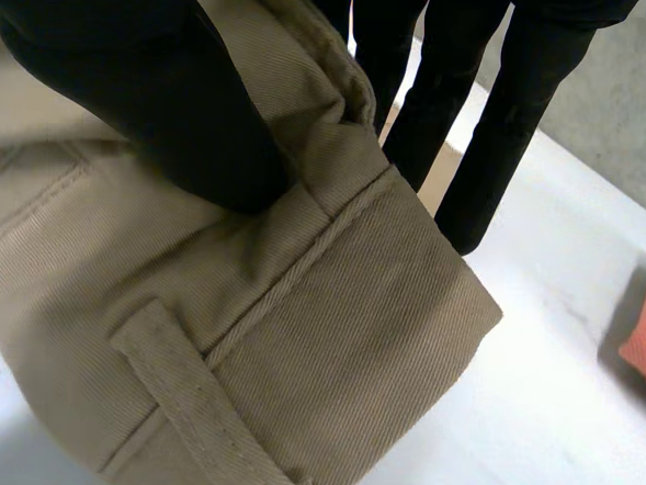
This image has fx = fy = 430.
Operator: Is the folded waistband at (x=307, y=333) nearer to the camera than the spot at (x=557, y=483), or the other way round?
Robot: the folded waistband at (x=307, y=333)
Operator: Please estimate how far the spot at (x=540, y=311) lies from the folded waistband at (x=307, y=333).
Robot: approx. 22.9 centimetres
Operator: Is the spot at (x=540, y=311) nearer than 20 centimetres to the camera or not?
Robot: no
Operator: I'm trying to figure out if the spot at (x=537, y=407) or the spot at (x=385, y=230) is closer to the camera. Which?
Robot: the spot at (x=385, y=230)
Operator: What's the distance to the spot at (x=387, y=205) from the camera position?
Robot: approx. 9.6 centimetres
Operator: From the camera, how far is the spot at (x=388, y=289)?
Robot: approx. 9.4 centimetres
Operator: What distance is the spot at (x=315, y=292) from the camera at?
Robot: approx. 9.3 centimetres
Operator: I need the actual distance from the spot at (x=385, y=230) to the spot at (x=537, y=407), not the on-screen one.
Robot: approx. 17.1 centimetres
